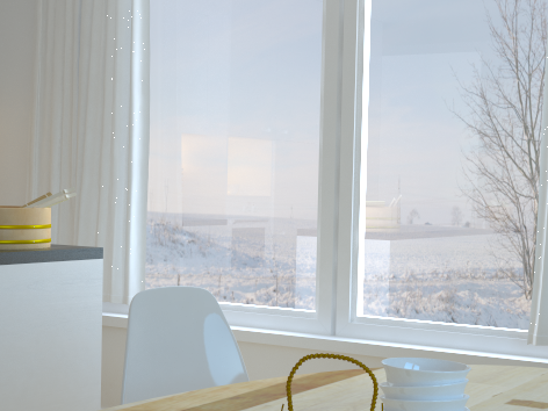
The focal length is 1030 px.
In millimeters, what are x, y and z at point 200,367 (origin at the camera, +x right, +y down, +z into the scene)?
(-200, 442, 2816)

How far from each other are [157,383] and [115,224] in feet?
7.34

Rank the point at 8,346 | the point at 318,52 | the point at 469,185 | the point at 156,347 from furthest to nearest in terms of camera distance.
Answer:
the point at 318,52 → the point at 469,185 → the point at 8,346 → the point at 156,347

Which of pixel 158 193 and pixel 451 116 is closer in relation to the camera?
pixel 451 116

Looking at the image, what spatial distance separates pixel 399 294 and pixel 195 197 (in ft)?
3.77

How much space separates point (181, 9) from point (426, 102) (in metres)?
1.37

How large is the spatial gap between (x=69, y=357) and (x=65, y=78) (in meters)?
1.93

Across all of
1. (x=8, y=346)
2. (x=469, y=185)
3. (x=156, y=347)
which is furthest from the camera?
(x=469, y=185)

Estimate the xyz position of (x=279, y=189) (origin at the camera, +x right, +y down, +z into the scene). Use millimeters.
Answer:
(25, -70, 4624)

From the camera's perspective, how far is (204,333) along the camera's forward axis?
9.33ft

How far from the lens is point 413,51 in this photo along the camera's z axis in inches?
168

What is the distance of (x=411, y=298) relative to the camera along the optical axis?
426cm

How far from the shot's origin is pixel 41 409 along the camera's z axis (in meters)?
3.47

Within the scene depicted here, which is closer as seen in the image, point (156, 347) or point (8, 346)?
point (156, 347)

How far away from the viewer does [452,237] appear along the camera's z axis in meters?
4.16

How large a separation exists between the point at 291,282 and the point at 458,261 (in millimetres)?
811

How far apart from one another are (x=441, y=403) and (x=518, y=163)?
8.25ft

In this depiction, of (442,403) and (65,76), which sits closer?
(442,403)

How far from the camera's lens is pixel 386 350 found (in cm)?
417

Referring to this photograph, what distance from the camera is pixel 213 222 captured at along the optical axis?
4.83 m

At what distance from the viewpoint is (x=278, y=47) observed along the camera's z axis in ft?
15.2

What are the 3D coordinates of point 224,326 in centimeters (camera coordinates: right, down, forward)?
(-14, 34, 287)

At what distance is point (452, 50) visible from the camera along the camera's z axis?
13.6 feet
